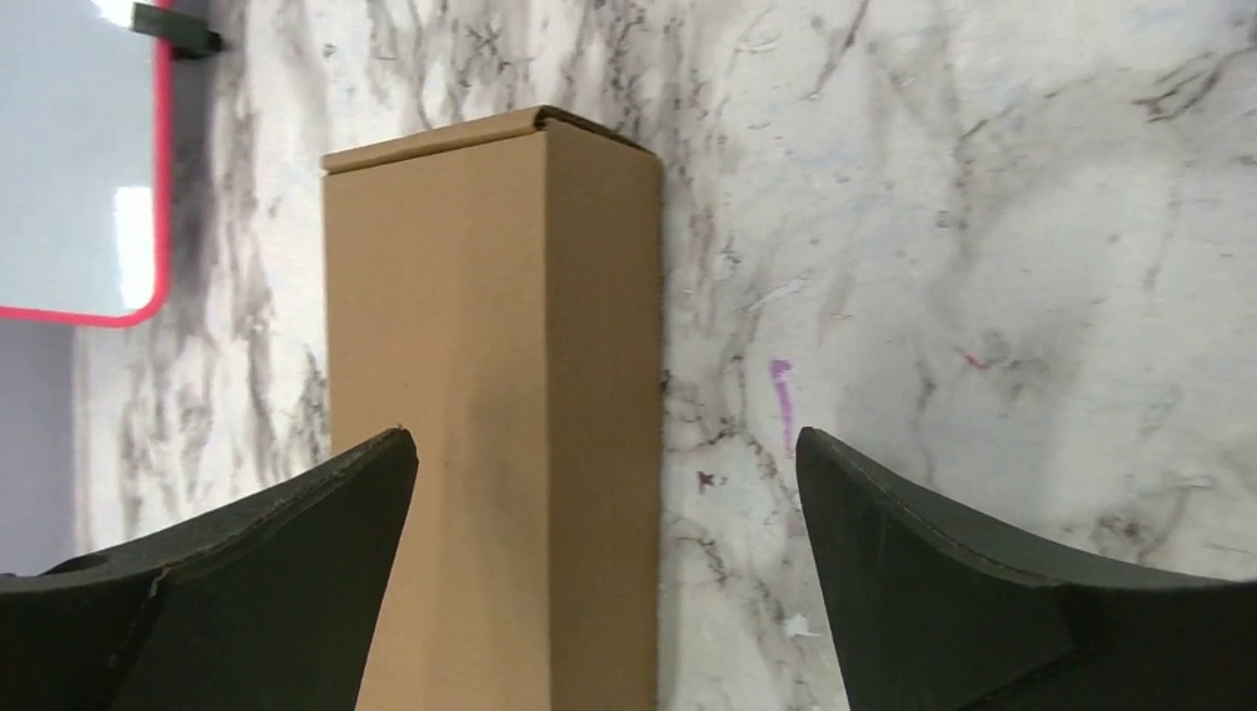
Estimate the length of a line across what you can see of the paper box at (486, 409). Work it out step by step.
Actual size ≈ 10.2 cm
Edge pixels: (331, 412), (662, 407)
Size in the image = √((662 − 331)² + (412 − 407)²) = 331 px
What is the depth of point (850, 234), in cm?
16.0
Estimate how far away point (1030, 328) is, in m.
0.140
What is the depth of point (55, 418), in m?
0.475
